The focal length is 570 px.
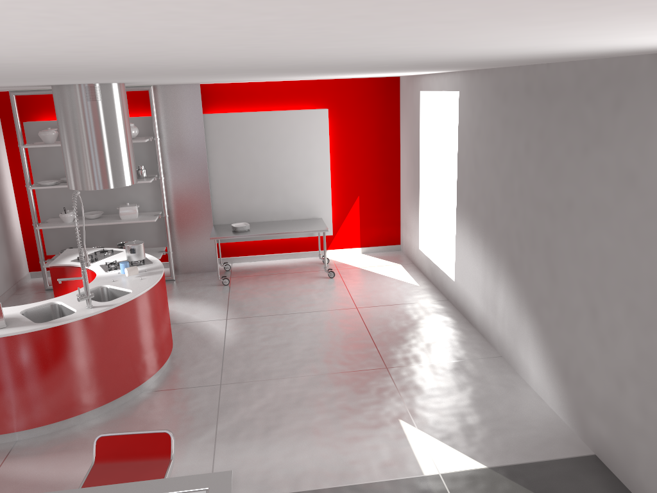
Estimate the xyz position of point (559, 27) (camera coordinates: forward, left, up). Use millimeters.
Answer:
(1278, -518, 491)

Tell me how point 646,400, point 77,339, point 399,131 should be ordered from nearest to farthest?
point 646,400, point 77,339, point 399,131

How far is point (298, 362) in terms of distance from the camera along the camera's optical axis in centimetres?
538

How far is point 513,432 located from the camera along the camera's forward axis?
4175 mm

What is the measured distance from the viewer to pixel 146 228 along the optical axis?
7.96 metres

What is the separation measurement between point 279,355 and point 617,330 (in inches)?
121

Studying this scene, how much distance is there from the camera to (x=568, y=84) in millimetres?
3907

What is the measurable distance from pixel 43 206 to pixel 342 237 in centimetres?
420

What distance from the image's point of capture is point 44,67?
210 cm

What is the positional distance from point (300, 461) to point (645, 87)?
125 inches

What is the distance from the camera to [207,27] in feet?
3.26

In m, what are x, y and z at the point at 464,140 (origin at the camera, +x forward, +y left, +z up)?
(5.87, -1.41, 1.09)

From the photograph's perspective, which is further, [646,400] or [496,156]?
[496,156]

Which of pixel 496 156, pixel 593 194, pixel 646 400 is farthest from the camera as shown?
pixel 496 156

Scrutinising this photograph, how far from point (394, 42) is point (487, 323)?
14.9 ft

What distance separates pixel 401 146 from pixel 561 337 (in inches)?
186

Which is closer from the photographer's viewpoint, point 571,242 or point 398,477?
point 398,477

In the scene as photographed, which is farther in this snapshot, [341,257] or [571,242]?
[341,257]

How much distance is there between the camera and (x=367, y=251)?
8.79m

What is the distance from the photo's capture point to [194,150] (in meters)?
7.70

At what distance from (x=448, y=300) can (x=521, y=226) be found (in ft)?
7.14

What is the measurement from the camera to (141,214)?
775 centimetres

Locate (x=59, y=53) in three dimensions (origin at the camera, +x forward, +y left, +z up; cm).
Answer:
(146, 69, 49)
